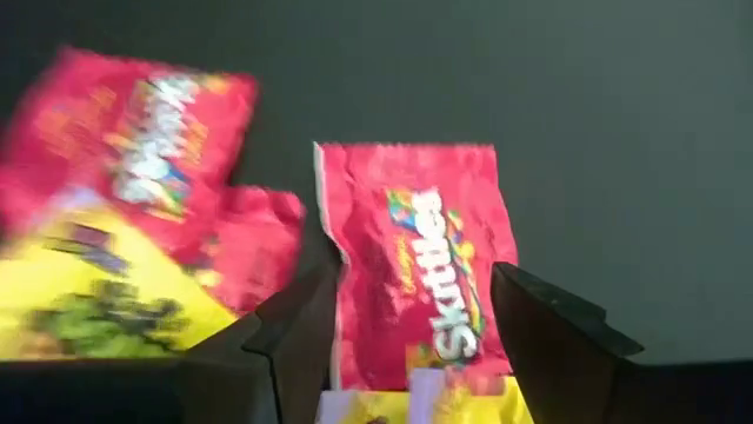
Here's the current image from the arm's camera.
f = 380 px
For the fingers to line up with the red packet located at (430,265), the hand should shift 6mm to the right.
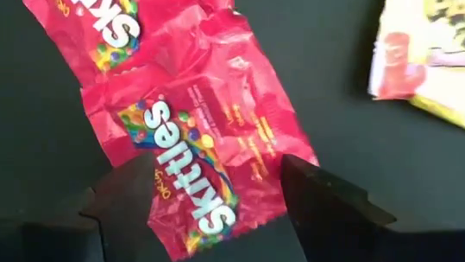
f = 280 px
For the fingers to line up with the yellow packet located at (434,36), the hand should shift 79mm to the right.
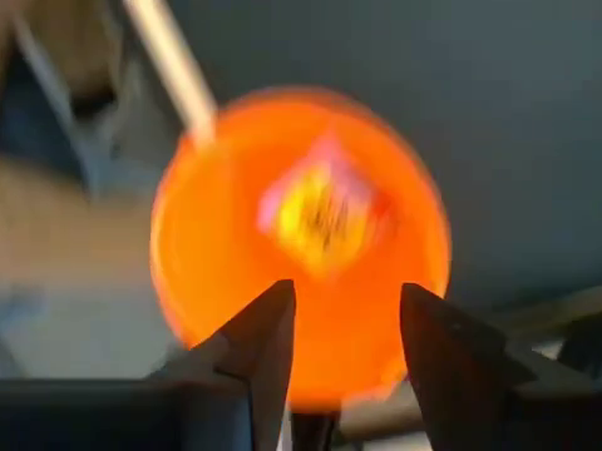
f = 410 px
For the fingers to line up with the yellow-and-pink candy packet located at (321,214), the hand should shift 7mm to the left.
